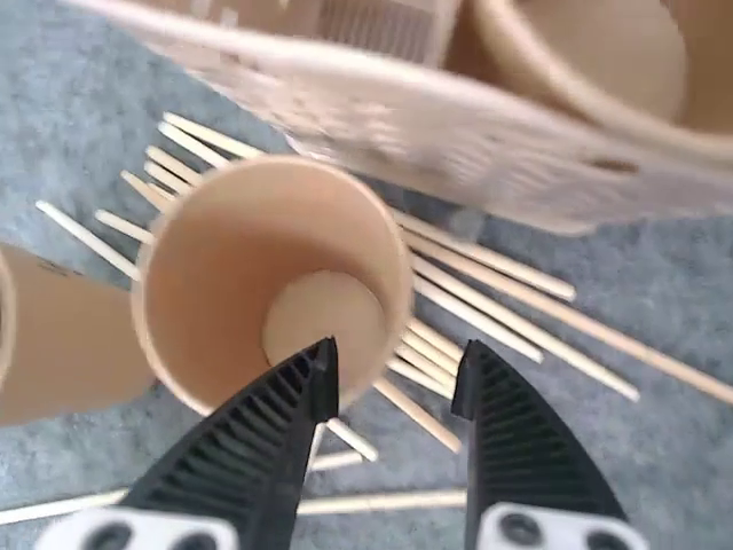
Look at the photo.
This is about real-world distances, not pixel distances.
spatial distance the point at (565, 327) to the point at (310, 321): 0.109 m
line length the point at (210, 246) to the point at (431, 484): 0.144 m
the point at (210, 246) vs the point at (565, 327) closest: the point at (210, 246)
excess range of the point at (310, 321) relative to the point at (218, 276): 0.049 m
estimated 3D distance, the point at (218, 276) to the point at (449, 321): 0.101 m
